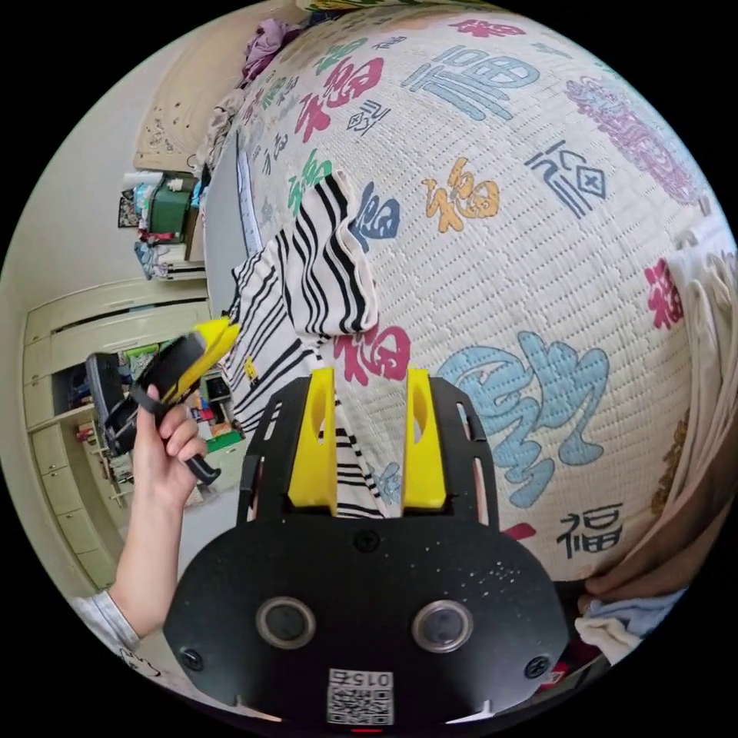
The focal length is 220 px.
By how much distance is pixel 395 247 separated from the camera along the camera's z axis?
0.18 m

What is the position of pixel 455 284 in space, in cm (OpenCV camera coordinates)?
(6.8, -7.1, 15.7)

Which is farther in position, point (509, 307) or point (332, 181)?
point (332, 181)

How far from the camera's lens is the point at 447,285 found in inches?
6.35

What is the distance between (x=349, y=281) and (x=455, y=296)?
0.379ft

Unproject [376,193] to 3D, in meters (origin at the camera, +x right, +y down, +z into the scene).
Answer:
(0.006, -0.184, 0.176)

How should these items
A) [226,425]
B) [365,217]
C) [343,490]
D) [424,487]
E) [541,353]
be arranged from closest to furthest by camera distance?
[424,487]
[541,353]
[365,217]
[343,490]
[226,425]

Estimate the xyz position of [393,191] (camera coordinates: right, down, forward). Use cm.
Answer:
(2.3, -17.5, 16.5)

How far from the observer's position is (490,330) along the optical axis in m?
0.15

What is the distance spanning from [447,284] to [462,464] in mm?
143

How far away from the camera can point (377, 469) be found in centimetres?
28.1

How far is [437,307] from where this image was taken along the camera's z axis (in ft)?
0.56

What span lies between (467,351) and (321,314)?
0.590 ft

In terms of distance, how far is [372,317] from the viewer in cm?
21.4

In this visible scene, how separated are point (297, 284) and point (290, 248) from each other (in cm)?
6.3

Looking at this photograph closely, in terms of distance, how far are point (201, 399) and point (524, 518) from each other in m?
2.47

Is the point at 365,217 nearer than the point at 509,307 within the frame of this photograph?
No

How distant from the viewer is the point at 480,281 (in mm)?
144

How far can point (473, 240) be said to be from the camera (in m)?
0.14

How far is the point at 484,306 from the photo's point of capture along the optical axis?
0.488 ft

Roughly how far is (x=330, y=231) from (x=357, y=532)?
0.921ft

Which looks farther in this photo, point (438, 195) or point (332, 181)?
point (332, 181)

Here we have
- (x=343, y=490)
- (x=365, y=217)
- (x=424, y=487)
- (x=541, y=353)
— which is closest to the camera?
(x=424, y=487)
